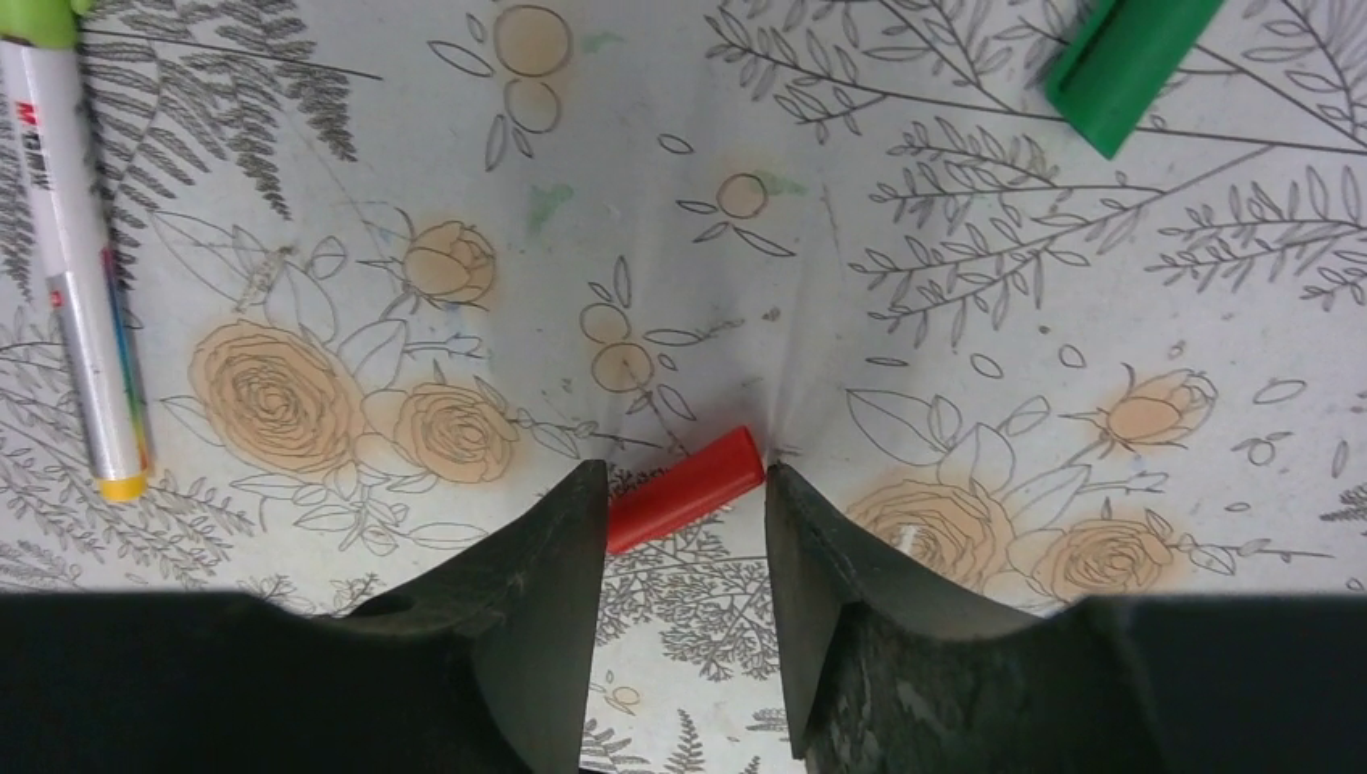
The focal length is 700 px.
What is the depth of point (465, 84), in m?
0.119
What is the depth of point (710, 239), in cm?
12.8
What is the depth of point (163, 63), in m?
0.122
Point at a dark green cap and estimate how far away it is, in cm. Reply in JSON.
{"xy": [1113, 71], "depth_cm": 10.0}
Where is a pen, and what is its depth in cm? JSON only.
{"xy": [49, 116], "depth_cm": 12.0}
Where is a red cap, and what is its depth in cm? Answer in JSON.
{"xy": [719, 474], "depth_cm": 14.6}
